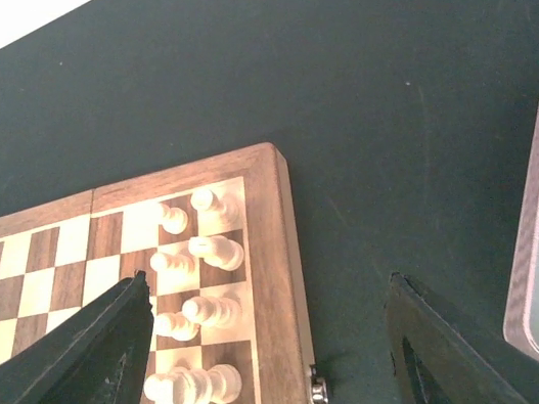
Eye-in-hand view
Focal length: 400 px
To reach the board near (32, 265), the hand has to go left.
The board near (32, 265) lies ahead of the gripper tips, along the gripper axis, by 6 inches.
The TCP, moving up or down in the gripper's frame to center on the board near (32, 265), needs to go 5 inches down.
